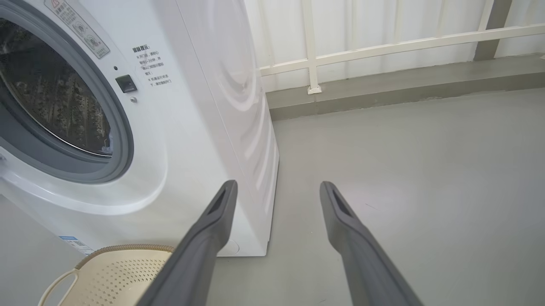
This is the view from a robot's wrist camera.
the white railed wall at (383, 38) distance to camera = 36.3 inches
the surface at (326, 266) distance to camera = 17.7 inches
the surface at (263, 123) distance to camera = 22.7 inches
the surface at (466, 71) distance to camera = 35.7 inches
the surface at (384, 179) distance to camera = 23.9 inches
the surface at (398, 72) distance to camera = 41.2 inches
